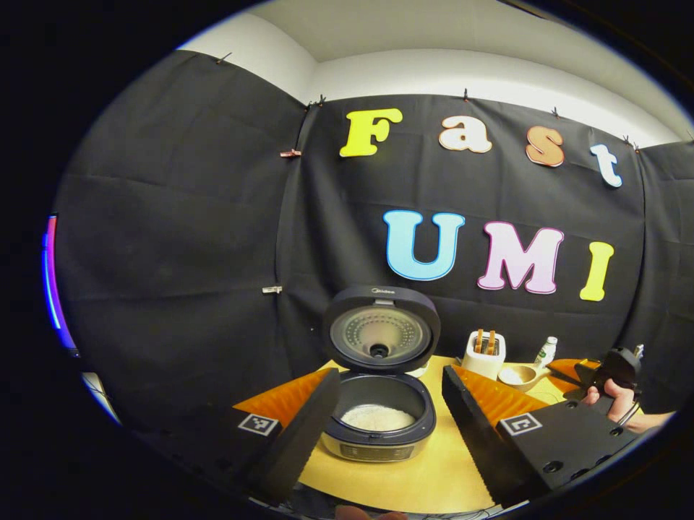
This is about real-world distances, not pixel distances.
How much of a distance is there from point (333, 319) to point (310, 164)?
950 millimetres

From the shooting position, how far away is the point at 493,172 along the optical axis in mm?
772

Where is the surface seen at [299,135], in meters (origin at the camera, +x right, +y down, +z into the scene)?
(-0.297, -0.772, 1.093)

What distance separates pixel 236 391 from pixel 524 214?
154.8 centimetres

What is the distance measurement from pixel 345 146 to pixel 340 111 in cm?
29.3

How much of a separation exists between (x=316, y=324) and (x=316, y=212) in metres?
0.62

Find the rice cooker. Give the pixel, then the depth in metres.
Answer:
(377, 422), 0.404 metres

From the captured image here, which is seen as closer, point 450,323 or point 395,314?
point 395,314

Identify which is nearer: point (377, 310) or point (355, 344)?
point (377, 310)

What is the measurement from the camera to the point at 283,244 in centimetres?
110.5

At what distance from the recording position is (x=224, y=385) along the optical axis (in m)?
0.77

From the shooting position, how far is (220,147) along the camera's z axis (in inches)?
28.25

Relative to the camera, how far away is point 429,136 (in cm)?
86.9

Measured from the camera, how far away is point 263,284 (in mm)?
1040

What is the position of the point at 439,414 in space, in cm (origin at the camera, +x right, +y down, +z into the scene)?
(23.2, 49.7, 46.9)

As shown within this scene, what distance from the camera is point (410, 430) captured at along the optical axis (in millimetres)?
284

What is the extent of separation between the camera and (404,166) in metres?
0.93

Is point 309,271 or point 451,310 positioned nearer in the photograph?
point 451,310
